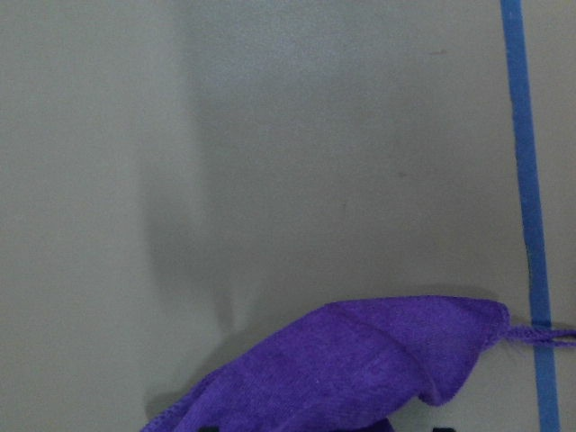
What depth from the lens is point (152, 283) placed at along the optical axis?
22.3 centimetres

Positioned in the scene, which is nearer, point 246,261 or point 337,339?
point 337,339

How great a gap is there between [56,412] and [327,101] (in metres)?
0.223

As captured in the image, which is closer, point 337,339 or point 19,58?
point 337,339

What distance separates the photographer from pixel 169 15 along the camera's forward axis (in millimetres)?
218

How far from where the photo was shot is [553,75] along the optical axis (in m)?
0.209

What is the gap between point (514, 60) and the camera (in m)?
0.210

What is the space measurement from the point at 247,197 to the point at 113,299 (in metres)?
0.091

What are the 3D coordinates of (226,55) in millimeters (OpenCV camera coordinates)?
(-33, -83, 217)

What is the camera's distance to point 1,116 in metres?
0.224

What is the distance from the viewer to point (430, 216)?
0.214 m

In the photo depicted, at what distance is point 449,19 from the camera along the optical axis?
211 mm

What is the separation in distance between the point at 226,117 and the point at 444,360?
158 millimetres

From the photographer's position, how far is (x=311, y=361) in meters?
0.184

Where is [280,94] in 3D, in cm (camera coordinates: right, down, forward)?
(-0.5, -6.3, 21.7)

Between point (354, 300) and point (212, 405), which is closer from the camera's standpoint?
point (212, 405)

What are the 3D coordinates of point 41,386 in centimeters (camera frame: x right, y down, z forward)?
(-13.6, 9.4, 22.7)

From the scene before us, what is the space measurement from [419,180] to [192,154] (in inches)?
4.70

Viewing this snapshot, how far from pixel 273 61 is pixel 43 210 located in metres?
0.146

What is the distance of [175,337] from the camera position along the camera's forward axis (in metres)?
0.223

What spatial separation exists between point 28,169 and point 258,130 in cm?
12.7
